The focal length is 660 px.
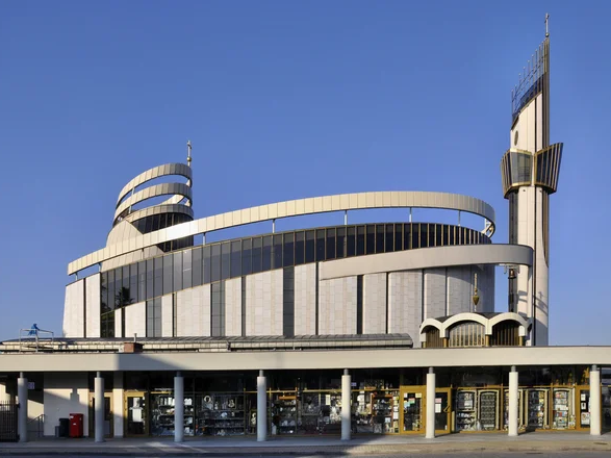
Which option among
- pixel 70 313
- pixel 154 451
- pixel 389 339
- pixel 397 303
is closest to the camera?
pixel 154 451

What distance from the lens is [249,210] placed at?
44034mm

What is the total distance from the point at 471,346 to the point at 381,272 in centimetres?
1027

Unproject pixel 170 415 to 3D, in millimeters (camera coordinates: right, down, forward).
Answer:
(-6608, 9125, 32192)

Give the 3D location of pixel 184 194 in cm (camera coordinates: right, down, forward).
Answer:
(-1068, -308, 5829)

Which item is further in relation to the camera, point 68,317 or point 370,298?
point 68,317

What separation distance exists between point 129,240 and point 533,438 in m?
30.6

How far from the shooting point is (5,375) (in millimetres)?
32824

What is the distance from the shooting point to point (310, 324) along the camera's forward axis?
140ft

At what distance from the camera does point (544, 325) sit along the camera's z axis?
46580 millimetres

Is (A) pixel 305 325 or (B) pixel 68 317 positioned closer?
(A) pixel 305 325

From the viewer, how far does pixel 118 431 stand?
3191 cm

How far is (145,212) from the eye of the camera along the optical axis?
57.2 m

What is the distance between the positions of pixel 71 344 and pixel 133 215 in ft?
78.2

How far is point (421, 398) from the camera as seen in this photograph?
3196 cm

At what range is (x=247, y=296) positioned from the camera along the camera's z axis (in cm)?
4316

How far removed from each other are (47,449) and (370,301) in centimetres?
2138

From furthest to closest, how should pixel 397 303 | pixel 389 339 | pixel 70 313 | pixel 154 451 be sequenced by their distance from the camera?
pixel 70 313 → pixel 397 303 → pixel 389 339 → pixel 154 451

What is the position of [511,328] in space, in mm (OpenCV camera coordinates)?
(10914, 5266, 34897)

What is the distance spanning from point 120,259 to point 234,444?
25886 millimetres

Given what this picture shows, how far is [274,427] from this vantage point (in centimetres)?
3203

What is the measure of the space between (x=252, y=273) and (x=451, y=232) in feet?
46.4

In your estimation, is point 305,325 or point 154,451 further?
point 305,325
